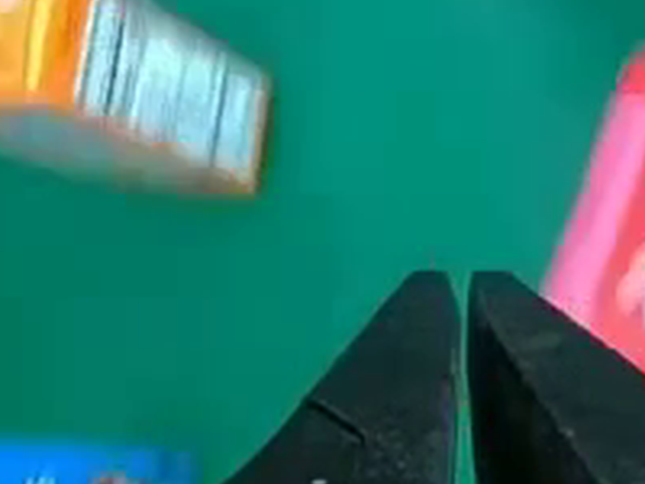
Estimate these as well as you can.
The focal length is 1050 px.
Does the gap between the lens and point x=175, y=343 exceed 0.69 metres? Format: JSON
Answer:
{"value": false}
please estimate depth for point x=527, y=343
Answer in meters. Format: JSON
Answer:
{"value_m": 0.087}
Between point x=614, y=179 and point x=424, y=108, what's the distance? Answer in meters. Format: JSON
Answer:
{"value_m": 0.169}
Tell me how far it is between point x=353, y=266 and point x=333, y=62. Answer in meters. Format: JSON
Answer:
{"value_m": 0.079}
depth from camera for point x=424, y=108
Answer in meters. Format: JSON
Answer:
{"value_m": 0.371}
